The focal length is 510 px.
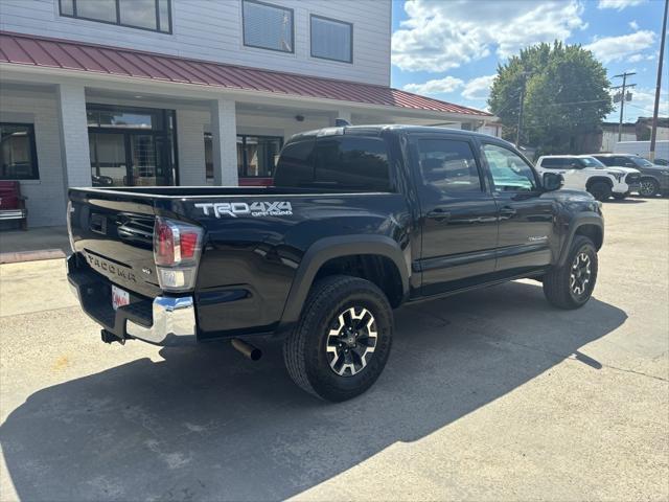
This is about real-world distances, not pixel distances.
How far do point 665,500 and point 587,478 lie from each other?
0.35m

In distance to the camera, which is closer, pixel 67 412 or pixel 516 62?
pixel 67 412

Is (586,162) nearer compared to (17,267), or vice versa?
(17,267)

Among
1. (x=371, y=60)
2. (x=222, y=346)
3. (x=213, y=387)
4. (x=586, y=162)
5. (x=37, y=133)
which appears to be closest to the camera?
(x=213, y=387)

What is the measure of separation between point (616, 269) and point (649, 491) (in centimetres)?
630

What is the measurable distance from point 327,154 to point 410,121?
14211mm

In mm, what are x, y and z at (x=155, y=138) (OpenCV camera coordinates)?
(-4859, -3046, 13797)

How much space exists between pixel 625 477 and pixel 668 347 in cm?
247

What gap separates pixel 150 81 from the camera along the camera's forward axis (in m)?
9.99

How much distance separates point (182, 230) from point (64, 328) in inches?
120

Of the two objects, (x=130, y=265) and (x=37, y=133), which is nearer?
(x=130, y=265)

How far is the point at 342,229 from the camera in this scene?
11.2 feet

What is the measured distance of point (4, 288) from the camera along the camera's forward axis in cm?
641

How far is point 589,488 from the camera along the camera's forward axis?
2.60 meters

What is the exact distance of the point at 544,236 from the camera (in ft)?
17.3

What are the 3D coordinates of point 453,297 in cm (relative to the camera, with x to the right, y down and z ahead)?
(145, 57, 622)

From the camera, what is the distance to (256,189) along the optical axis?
501cm

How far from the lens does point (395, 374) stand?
4.00 meters

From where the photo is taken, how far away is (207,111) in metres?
14.4

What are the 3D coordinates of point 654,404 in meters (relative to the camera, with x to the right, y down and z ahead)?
(2.21, 1.06, 3.52)

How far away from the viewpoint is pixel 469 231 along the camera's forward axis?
14.5ft

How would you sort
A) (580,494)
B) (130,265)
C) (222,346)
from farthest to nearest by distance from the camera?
1. (222,346)
2. (130,265)
3. (580,494)

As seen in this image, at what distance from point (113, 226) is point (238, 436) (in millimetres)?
1548
